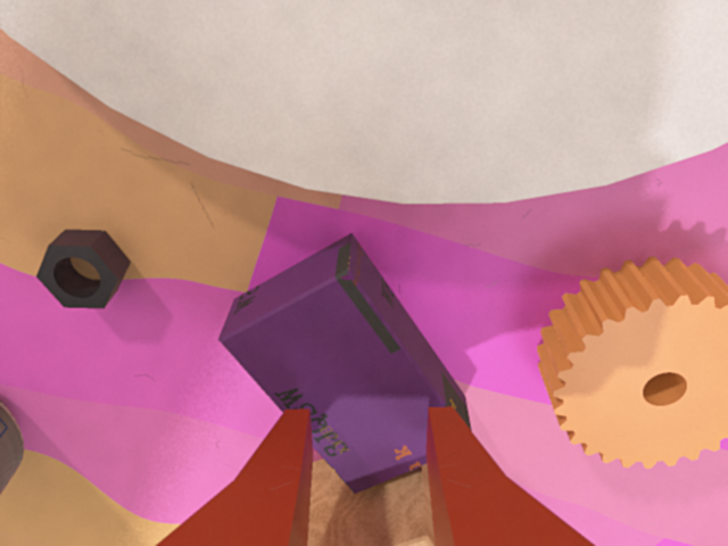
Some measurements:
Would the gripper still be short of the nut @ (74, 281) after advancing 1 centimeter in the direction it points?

yes

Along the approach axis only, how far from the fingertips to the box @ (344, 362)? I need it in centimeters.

around 0.6 centimeters

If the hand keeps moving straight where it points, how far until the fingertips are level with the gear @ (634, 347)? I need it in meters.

around 0.006 meters

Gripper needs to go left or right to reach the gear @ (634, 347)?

right

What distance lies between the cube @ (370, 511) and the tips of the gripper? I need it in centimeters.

around 3.0 centimeters

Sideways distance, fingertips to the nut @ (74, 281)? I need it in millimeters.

left by 82 millimeters

